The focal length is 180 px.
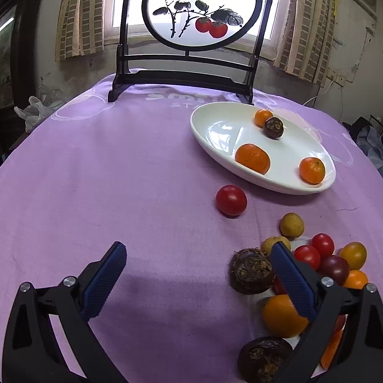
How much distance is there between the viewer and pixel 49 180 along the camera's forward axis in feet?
0.595

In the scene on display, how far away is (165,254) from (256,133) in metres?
0.270

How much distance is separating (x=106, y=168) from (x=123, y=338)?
18.7cm

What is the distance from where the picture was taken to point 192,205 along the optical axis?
18.9 cm

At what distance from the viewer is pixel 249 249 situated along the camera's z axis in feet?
0.479

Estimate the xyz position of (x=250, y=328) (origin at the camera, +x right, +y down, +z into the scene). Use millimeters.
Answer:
(47, 111, 111)

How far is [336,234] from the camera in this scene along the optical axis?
0.182m

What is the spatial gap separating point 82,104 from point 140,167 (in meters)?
0.277

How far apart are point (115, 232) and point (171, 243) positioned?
2.13 inches

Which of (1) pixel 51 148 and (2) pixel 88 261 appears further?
(1) pixel 51 148

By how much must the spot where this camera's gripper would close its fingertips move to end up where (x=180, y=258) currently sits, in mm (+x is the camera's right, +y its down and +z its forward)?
(-14, 21, 19)

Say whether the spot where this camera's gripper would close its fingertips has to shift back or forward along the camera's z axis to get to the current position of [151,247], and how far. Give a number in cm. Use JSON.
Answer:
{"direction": "forward", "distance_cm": 2.3}

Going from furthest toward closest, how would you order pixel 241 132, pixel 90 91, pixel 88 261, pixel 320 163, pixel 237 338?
pixel 90 91, pixel 241 132, pixel 320 163, pixel 88 261, pixel 237 338

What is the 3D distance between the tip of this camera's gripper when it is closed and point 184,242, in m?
0.034

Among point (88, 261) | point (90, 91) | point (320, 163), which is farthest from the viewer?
point (90, 91)

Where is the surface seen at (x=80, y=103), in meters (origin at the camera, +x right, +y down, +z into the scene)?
(-0.266, -0.210, 0.334)

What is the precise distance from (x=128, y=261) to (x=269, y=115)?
1.124ft

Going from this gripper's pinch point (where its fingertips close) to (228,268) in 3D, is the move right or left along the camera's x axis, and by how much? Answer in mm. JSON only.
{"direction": "right", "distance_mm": 28}

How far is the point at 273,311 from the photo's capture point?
0.333 feet

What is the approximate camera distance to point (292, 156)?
27.8 centimetres

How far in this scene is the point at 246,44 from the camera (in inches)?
29.23

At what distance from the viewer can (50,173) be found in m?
0.189

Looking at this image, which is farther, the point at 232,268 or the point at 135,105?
the point at 135,105

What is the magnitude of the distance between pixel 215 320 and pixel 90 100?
1.557ft

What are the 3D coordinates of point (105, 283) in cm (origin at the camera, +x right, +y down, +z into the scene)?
(-4.6, 4.8, 7.9)

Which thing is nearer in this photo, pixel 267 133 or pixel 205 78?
pixel 267 133

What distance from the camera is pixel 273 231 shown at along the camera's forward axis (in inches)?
6.99
